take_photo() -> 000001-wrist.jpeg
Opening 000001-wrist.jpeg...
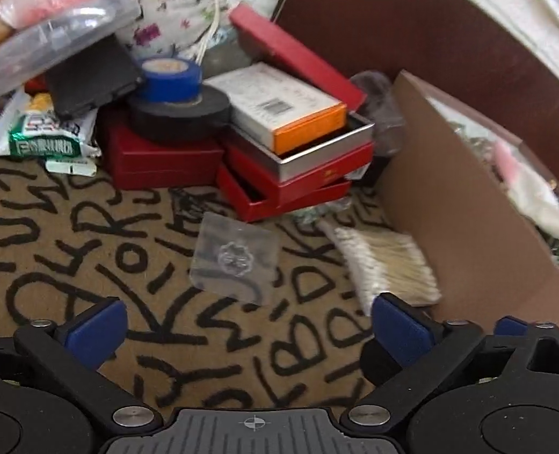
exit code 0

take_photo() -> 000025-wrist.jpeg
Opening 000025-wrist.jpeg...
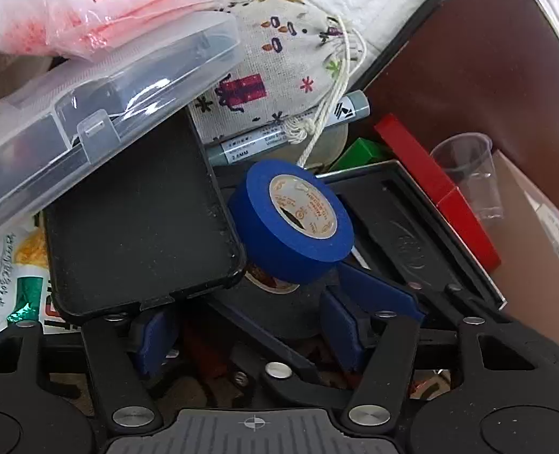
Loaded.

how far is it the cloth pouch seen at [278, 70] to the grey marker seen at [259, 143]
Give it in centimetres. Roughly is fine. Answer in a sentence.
A straight line from the cloth pouch seen at [278, 70] to the grey marker seen at [259, 143] would be 4 cm long.
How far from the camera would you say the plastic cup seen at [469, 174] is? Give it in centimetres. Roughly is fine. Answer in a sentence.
The plastic cup seen at [469, 174] has a depth from the camera of 33 cm.
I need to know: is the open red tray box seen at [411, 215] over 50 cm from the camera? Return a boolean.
False
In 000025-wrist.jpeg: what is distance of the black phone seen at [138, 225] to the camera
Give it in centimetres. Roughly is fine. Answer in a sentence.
In camera coordinates, the black phone seen at [138, 225] has a depth of 14 cm.
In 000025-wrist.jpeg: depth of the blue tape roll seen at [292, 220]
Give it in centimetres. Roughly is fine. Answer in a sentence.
The blue tape roll seen at [292, 220] sits 16 cm from the camera.
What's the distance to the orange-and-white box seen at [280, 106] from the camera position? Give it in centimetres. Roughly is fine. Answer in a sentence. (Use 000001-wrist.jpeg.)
The orange-and-white box seen at [280, 106] sits 29 cm from the camera.
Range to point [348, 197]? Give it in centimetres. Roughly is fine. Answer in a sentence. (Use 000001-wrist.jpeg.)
Point [348, 197] sits 40 cm from the camera.
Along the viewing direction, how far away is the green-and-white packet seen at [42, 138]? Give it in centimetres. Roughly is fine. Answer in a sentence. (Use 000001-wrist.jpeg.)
In camera coordinates, the green-and-white packet seen at [42, 138] has a depth of 23 cm.
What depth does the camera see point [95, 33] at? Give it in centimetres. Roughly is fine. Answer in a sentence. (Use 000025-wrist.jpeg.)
The distance between the camera and point [95, 33] comes out to 12 cm.
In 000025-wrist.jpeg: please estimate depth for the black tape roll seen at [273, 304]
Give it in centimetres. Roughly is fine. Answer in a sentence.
The distance from the camera to the black tape roll seen at [273, 304] is 16 cm.
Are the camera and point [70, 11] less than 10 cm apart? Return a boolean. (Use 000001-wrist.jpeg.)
False
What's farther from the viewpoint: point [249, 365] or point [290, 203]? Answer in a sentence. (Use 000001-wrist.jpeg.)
As for point [249, 365] and point [290, 203], the farther away is point [290, 203].
